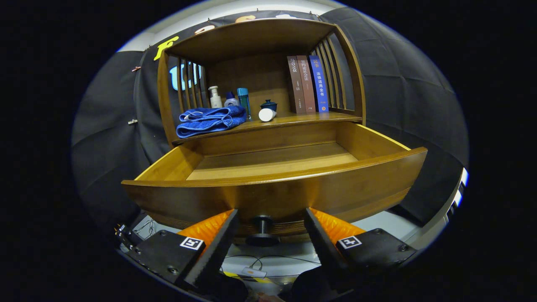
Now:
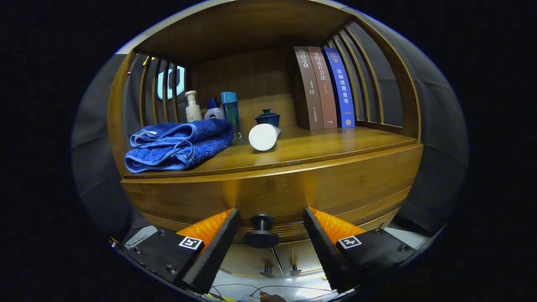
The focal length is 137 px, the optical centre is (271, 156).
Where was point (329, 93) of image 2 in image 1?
[310, 89]
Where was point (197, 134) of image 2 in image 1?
[231, 113]
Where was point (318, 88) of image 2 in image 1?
[302, 86]
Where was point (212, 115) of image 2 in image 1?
[230, 103]
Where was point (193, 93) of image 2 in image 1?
[215, 87]
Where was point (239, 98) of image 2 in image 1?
[249, 91]
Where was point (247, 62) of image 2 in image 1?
[253, 63]
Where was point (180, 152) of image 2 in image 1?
[224, 121]
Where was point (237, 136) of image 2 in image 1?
[248, 117]
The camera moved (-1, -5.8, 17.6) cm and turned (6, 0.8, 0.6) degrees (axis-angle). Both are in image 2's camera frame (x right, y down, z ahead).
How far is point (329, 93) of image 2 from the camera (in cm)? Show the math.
Match in image 1: (310, 89)
Lens distortion: too large to triangulate
Depth ≈ 27.1 cm
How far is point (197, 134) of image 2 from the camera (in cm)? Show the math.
Match in image 1: (231, 113)
Lens distortion: too large to triangulate
Depth ≈ 16.9 cm
